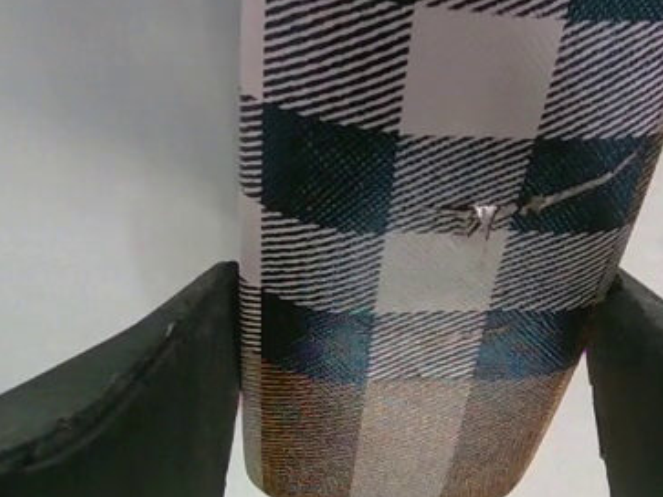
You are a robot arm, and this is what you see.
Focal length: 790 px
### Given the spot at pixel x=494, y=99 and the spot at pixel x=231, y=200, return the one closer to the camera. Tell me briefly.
The spot at pixel x=494, y=99.

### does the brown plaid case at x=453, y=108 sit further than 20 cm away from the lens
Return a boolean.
false

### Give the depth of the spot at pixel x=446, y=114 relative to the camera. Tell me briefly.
Looks like 10 cm.

